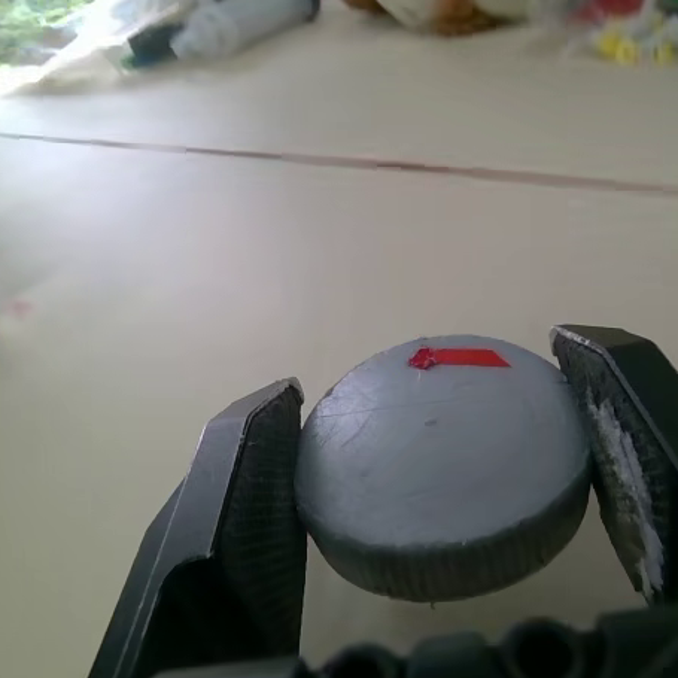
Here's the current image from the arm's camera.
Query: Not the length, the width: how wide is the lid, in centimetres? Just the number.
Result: 4.2
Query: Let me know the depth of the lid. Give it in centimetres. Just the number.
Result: 8.2
